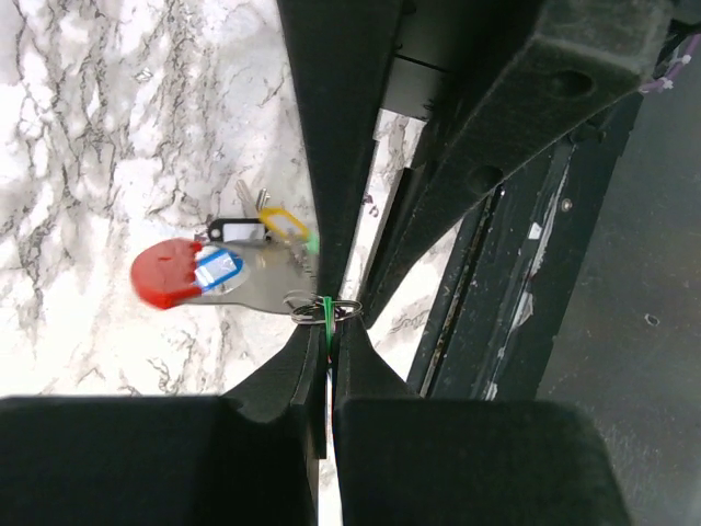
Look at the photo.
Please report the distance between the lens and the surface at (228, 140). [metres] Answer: 0.313 metres.
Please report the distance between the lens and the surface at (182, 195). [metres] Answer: 0.308 metres.
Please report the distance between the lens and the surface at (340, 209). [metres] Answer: 0.118 metres.
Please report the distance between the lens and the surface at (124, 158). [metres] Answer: 0.292 metres.
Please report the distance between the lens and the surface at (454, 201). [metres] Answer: 0.108 metres.
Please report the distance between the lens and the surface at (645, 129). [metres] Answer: 0.449 metres.
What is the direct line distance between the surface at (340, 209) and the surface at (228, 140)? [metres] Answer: 0.228 metres.
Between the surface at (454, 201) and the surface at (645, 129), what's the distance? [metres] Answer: 0.461 metres.
